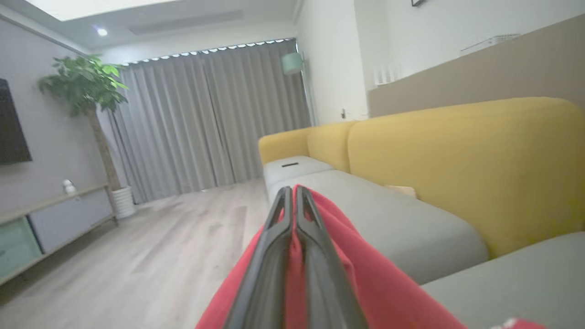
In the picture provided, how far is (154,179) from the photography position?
3.543 metres

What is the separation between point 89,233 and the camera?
94.93 inches

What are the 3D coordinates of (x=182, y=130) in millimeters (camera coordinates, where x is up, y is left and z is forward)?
(696, 1727, 3496)

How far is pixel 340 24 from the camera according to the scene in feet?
6.525

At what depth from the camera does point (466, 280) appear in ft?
1.371

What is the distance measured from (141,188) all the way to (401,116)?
3.860m

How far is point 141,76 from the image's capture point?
129.03 inches

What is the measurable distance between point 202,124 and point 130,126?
108.1 cm

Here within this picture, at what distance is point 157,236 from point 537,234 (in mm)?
2404

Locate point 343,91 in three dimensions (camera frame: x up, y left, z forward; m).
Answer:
(0.836, -0.520, 2.241)

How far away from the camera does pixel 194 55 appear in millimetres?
3356

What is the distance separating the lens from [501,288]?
0.371 m

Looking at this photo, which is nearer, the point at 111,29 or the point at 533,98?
the point at 533,98

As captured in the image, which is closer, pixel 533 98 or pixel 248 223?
pixel 533 98

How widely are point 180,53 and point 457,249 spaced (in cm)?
399.1

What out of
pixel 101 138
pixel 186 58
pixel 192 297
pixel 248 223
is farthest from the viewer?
pixel 186 58

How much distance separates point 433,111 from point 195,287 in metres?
1.421

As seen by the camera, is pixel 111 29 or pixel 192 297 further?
pixel 111 29

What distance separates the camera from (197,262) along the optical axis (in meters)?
1.416

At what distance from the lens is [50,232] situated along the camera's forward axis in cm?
163.9

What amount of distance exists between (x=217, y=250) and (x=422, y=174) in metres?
1.326

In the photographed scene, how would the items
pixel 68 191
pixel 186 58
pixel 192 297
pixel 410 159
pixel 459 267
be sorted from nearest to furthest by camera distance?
pixel 459 267
pixel 410 159
pixel 192 297
pixel 68 191
pixel 186 58

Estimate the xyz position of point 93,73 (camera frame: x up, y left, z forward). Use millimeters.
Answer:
(1141, 2248, 2419)
